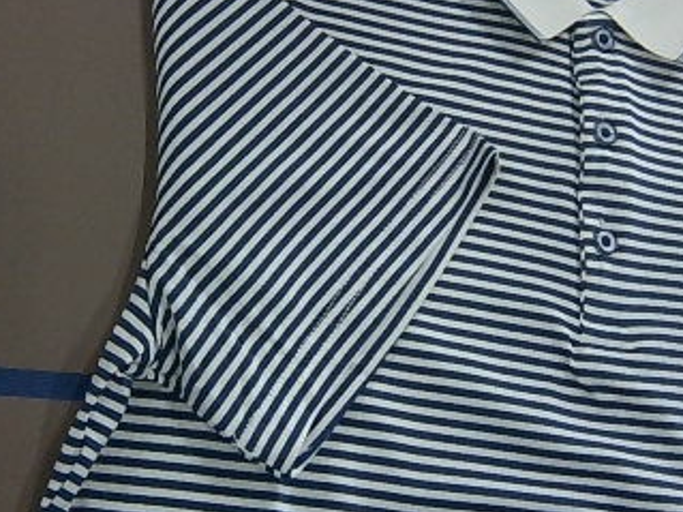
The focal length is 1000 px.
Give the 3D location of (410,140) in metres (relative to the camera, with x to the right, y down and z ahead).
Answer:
(0.029, -0.049, 0.419)

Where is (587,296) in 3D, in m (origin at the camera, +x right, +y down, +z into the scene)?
(0.103, 0.017, 0.417)

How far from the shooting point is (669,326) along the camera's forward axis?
425 mm

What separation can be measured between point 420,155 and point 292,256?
7.2cm

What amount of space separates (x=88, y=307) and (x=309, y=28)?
15.0 cm

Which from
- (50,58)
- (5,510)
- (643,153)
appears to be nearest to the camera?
(5,510)

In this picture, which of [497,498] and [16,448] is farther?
[497,498]

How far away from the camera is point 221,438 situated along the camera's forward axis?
0.37 metres

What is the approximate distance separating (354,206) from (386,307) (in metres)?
0.04

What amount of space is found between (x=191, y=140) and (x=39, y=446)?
0.424 feet

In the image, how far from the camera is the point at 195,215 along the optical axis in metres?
0.39

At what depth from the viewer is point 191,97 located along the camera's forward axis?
0.40 meters

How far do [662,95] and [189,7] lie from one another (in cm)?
22.3

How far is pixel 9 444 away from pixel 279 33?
0.20 metres

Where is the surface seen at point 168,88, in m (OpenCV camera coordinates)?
(-0.070, -0.068, 0.402)

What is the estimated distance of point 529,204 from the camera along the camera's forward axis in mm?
427

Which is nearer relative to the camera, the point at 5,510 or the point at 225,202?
the point at 5,510

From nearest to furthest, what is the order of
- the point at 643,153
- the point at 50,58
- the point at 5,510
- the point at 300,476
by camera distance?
the point at 5,510 → the point at 300,476 → the point at 50,58 → the point at 643,153

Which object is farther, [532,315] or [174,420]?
[532,315]

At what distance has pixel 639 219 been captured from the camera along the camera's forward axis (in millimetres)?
437

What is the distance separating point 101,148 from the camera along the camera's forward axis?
39.2 centimetres

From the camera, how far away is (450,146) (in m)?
0.42

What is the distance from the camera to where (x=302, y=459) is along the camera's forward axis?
14.47 inches
